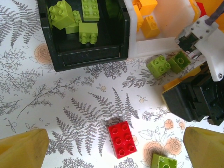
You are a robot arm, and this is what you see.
For the fingertips to meet the red brick @ <121, 139>, what sideways, vertical and forward/back shift is required?
Answer: 1.1 cm to the right; 9.3 cm down; 7.9 cm forward
Is the white bin @ <154, 43> further left than the gripper is?
Answer: No
How far must the end effector move forward until its tips are level with the white bin @ <154, 43>?
Answer: 17.8 cm
